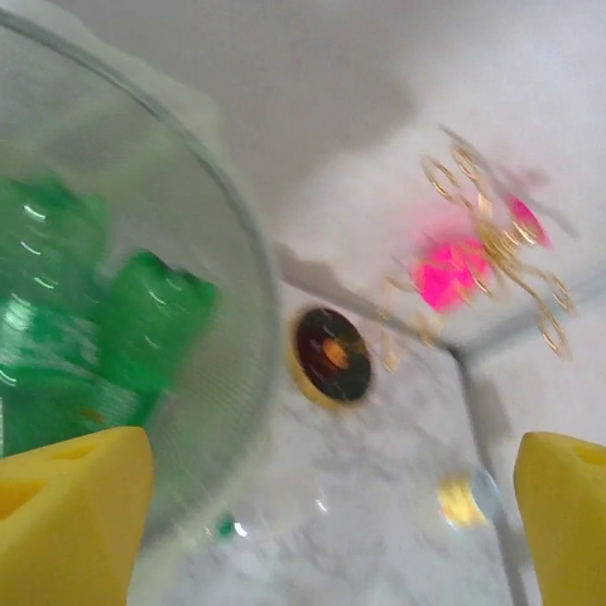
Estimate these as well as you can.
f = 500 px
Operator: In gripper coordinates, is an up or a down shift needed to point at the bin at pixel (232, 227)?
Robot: down
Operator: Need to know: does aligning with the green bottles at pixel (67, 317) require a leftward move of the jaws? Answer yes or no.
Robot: Yes
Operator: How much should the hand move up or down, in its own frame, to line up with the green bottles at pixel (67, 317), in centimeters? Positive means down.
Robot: 4.7
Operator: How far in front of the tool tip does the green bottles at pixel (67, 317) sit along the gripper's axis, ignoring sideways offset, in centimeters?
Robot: 12.5
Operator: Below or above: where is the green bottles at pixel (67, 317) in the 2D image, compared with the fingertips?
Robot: Above
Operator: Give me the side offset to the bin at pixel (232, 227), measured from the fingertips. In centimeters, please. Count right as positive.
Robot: -6.3
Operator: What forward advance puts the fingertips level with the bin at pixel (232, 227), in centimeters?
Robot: 21.2
